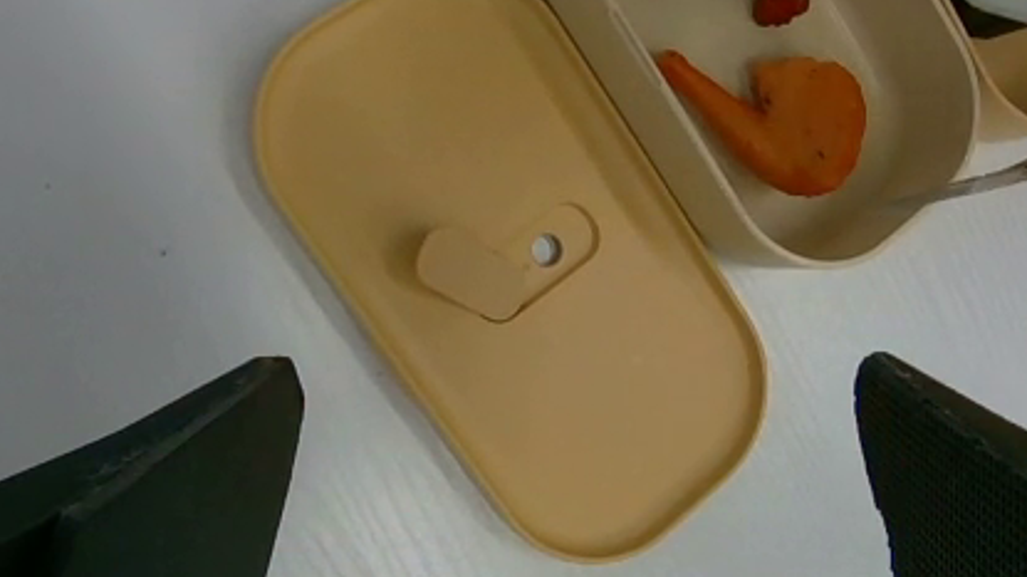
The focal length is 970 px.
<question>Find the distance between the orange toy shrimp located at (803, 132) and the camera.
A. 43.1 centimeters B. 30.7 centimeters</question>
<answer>B</answer>
